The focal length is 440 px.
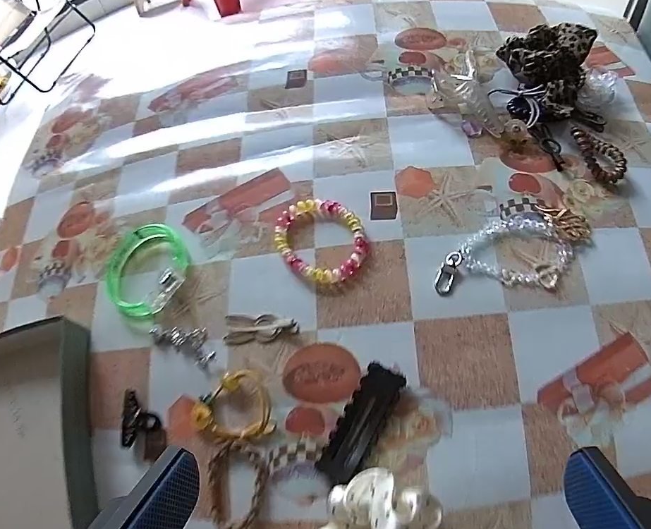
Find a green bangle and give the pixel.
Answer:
(147,269)

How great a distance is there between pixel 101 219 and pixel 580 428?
0.442m

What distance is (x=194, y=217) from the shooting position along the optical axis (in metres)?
0.360

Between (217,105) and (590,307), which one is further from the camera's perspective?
(217,105)

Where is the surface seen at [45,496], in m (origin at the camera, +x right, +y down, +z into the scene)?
(-0.245, 0.179, 0.271)

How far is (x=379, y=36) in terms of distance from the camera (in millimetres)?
417

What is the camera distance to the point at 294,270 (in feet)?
1.054

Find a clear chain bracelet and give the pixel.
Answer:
(505,263)

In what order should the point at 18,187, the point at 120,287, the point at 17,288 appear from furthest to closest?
the point at 18,187
the point at 17,288
the point at 120,287

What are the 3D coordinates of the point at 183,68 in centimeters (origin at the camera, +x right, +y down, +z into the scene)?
(-16.8, -23.0, 45.2)

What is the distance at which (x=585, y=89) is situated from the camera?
1.122 ft

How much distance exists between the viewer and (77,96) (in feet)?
1.591

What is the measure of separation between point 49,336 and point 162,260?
12.4 cm

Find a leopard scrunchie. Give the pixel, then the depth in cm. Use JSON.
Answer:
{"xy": [546, 51], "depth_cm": 33.8}

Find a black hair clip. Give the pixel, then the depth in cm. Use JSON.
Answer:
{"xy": [359, 429], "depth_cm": 25.8}

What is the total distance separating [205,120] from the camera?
410mm

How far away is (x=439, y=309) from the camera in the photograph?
11.41 inches

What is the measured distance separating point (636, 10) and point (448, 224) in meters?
0.472

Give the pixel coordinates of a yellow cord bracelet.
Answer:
(240, 409)

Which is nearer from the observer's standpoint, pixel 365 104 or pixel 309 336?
pixel 309 336

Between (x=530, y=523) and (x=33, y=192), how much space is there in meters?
0.582

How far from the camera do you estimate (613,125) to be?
33.8cm
